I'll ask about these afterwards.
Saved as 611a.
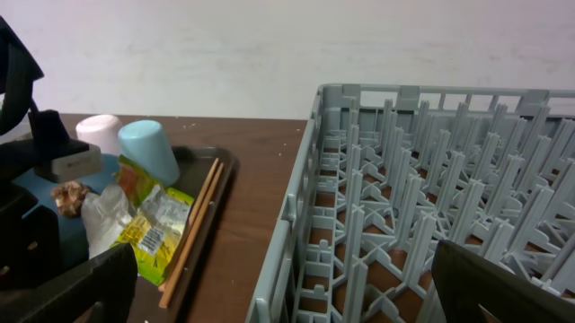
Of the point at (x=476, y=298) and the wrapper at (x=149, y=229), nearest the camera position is the point at (x=476, y=298).
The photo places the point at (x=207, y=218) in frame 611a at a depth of 13.4 inches.
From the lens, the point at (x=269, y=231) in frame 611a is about 13.3 inches away.
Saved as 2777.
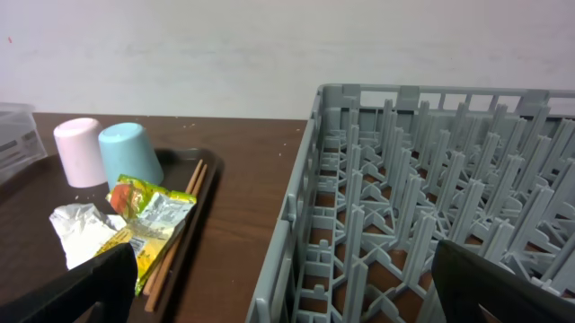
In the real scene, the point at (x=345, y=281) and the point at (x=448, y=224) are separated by 5.7 inches, point to point.
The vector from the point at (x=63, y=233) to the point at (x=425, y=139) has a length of 18.7 inches.
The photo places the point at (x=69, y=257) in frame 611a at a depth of 11.4 inches.
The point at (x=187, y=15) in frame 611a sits 21.2 inches from the camera.
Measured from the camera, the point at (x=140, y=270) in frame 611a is 10.0 inches away.
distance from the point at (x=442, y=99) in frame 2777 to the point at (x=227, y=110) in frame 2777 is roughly 16.1 inches
